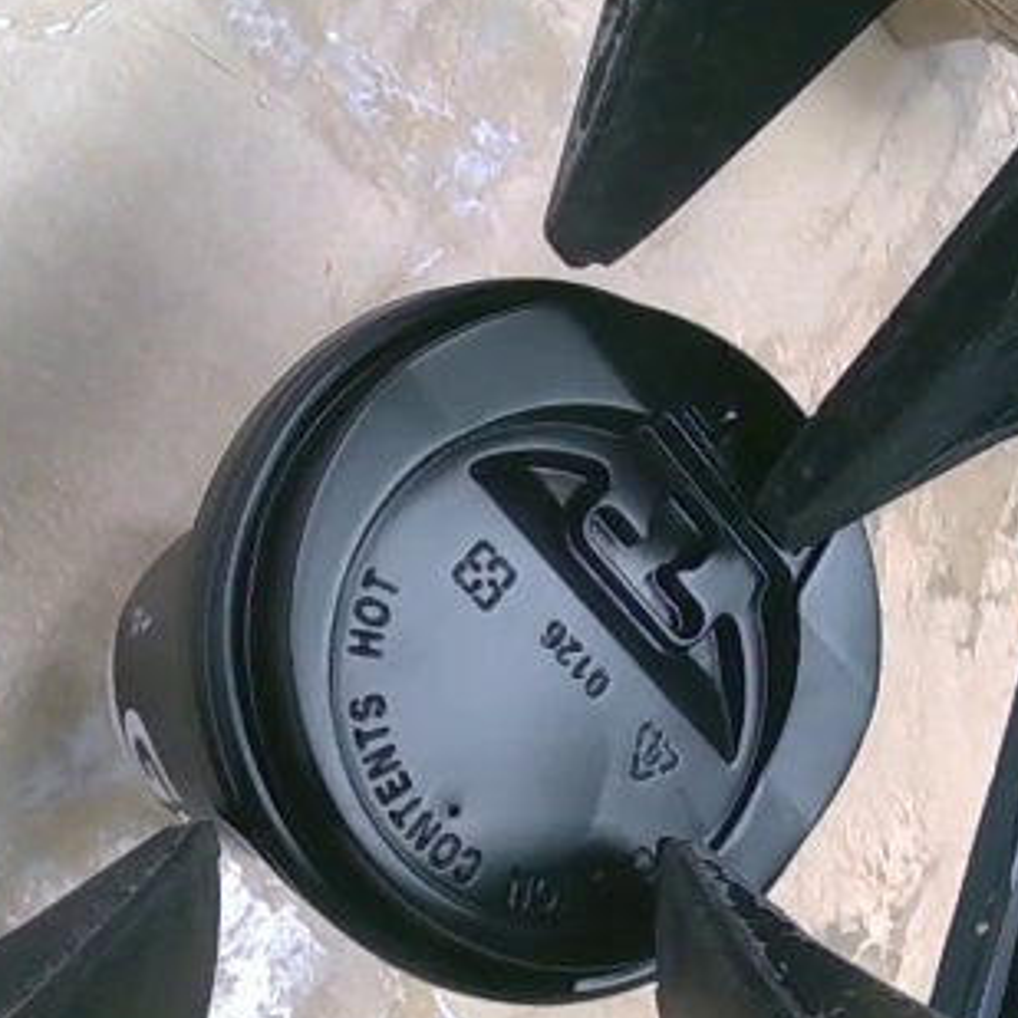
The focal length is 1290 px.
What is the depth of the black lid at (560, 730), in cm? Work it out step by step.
True size ≈ 8.4 cm
Endpoints: (560, 284), (560, 996)
Apparent size = 996 - 284 = 712 px
Distance from the camera = focal length × true size / apparent size = 1290 × 8.4 / 712 = 15.2 cm
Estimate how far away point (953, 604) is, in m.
0.382
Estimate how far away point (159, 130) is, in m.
0.257
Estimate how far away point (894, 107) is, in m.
0.386
